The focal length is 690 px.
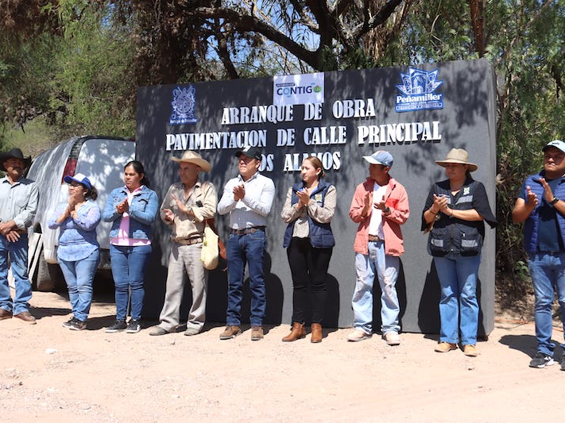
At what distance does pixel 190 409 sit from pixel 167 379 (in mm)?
775

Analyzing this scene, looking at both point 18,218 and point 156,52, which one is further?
point 156,52

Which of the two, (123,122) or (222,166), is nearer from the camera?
(222,166)

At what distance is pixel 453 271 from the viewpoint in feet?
20.3

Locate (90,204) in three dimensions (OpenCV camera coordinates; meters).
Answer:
(-2.07, -0.08, 7.36)

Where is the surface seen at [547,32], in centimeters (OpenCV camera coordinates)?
(312, -211, 811)

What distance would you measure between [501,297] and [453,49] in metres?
3.10

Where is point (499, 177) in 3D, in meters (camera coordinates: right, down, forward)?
(2.70, -0.43, 8.56)

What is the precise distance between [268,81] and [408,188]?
197cm

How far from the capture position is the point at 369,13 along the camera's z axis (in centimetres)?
954

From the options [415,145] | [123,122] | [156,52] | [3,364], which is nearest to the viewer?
[3,364]

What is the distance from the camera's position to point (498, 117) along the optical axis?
330 inches

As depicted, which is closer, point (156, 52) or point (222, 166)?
point (222, 166)

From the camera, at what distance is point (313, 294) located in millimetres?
6709

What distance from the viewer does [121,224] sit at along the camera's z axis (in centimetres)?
717

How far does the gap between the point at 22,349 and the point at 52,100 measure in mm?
12859

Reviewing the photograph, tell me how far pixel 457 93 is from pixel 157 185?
3455 mm

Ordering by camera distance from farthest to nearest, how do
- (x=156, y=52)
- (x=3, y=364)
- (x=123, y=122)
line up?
(x=123, y=122), (x=156, y=52), (x=3, y=364)

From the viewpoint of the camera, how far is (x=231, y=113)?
766cm

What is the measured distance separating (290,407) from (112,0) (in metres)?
6.46

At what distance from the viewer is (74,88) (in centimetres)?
1403

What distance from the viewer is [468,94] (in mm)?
6660

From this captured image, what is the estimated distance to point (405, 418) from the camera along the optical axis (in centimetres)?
435
